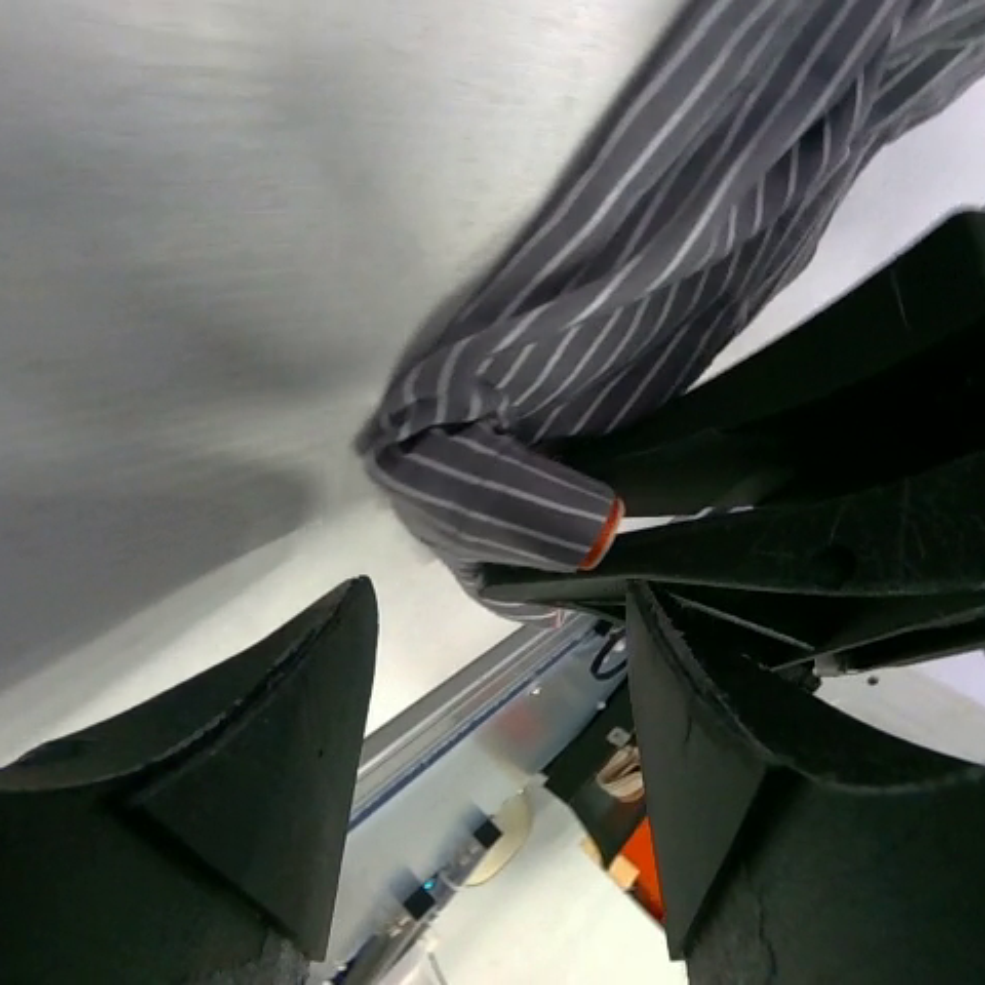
Are you pointing at the striped cloth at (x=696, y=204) closely enough that the miss is under 3.2 cm?
No
